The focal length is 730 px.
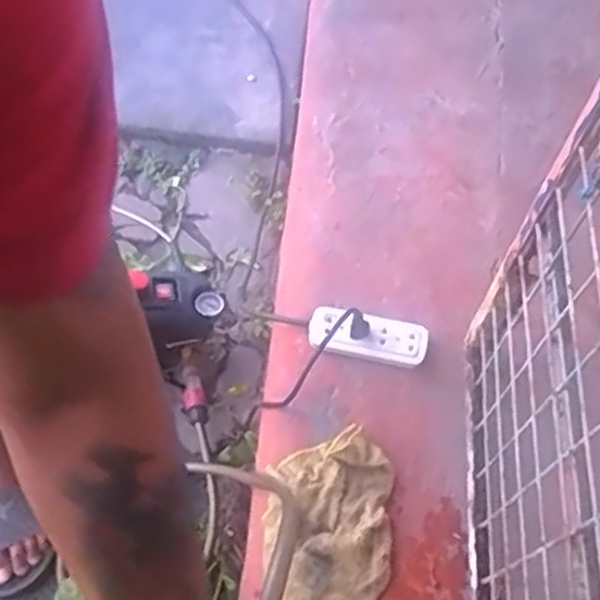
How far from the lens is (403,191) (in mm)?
1129

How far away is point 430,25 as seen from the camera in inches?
51.89

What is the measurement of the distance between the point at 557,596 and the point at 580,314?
0.23 m

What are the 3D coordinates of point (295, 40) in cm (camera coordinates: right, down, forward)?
(-1.0, -55.2, 155.2)

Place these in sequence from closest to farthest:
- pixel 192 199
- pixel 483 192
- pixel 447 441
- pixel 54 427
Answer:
pixel 54 427
pixel 447 441
pixel 483 192
pixel 192 199

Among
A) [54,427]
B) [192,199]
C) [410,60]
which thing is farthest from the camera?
[192,199]

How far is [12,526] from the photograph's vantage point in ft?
3.38

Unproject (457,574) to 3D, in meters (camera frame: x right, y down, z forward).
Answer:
(0.183, 0.319, 0.858)

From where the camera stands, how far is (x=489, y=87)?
4.036ft

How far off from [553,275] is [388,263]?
392 millimetres

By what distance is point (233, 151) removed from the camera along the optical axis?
1445 mm

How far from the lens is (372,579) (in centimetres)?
84.9

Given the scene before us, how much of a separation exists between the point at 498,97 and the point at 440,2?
0.24 m

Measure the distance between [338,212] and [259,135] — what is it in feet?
1.41

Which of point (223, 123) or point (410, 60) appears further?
point (223, 123)

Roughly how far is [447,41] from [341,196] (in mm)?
405

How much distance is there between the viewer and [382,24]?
1307mm

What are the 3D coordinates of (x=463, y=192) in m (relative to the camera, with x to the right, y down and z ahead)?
(0.252, -0.165, 1.127)

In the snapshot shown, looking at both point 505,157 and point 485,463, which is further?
point 505,157

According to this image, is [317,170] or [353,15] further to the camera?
[353,15]

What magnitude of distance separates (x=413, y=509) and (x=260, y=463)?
0.29 meters

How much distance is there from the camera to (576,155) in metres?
0.62

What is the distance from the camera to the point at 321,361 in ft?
3.24
